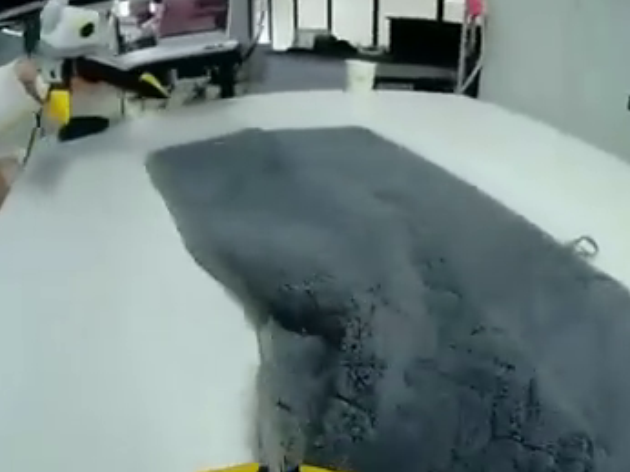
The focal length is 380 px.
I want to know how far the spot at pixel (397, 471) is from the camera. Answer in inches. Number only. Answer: 4.5
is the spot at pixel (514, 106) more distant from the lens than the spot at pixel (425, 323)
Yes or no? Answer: yes
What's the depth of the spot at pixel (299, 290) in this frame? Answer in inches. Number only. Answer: 8.2
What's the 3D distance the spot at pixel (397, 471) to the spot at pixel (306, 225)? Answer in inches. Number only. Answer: 7.6
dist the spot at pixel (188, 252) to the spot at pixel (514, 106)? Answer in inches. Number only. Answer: 112.1
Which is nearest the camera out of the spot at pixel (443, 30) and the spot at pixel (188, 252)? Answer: spot at pixel (188, 252)
